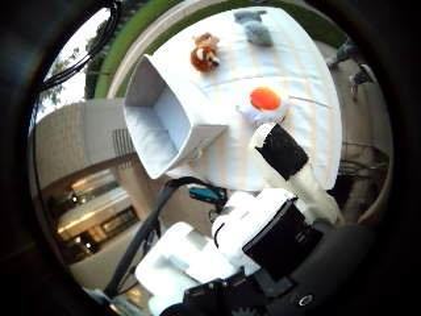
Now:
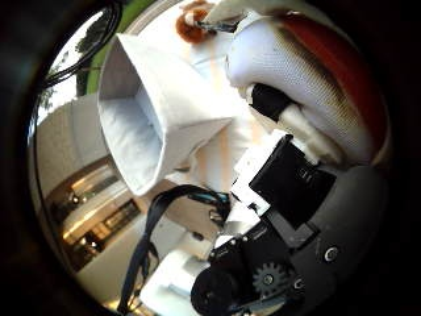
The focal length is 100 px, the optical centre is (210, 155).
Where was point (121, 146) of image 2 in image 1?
[143, 143]
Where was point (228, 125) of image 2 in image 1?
[224, 131]
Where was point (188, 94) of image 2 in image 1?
[200, 110]
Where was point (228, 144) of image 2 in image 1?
[224, 147]
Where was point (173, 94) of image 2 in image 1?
[194, 110]
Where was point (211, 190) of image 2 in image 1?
[211, 184]
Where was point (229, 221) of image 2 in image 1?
[227, 207]
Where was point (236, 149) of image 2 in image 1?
[229, 148]
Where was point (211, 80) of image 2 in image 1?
[213, 101]
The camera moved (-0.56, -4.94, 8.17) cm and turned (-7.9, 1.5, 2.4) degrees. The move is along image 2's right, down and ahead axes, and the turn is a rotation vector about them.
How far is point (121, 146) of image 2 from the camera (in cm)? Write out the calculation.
Match in image 1: (143, 143)
Lens distortion: too large to triangulate
Depth by eye ≈ 20.6 cm
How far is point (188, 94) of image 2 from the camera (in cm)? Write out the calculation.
Match in image 1: (200, 110)
Lens distortion: too large to triangulate
Depth by eye ≈ 8.6 cm
